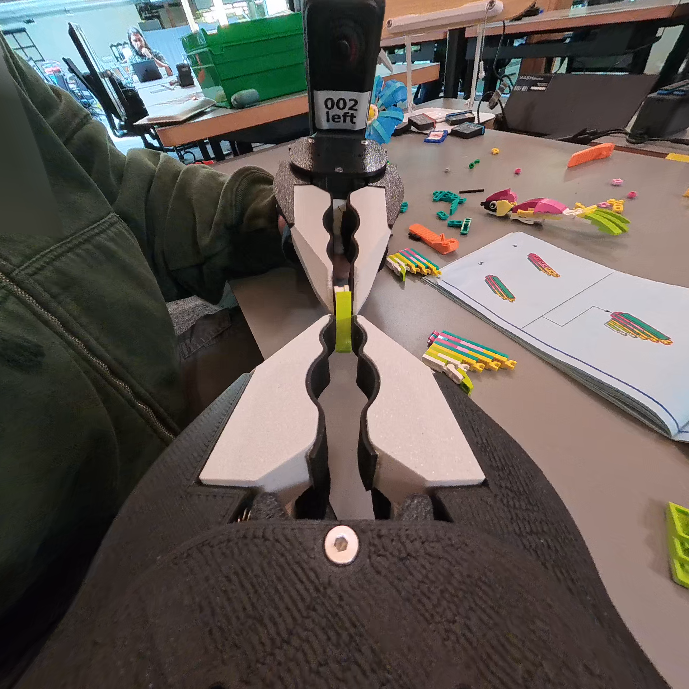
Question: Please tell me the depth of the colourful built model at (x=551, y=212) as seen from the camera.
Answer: 29.9 cm.

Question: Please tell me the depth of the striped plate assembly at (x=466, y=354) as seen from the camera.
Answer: 20.2 cm.

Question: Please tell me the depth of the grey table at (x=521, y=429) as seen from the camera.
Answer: 17.0 cm.

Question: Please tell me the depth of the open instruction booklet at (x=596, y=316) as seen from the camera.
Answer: 21.4 cm.

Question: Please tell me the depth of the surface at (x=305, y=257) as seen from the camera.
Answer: 17.3 cm.

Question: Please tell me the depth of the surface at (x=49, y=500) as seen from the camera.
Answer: 16.3 cm.

